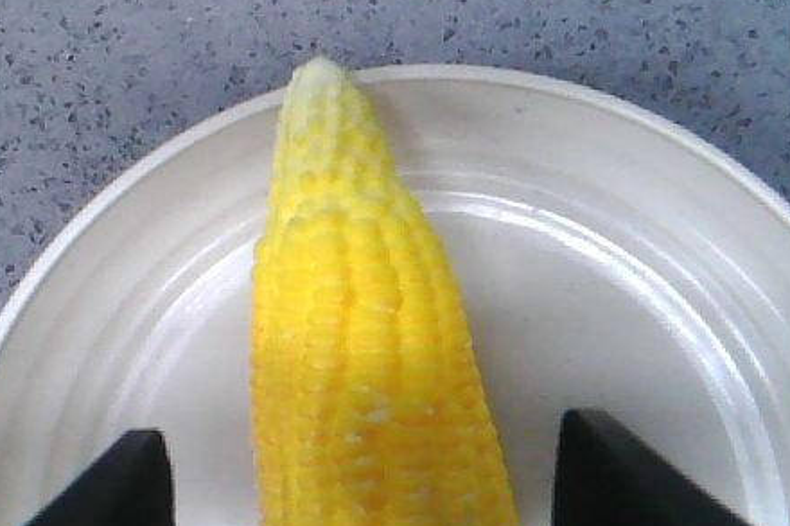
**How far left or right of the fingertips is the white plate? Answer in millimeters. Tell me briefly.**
63 millimetres to the right.

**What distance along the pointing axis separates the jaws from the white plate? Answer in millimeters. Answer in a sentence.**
It's 77 millimetres.

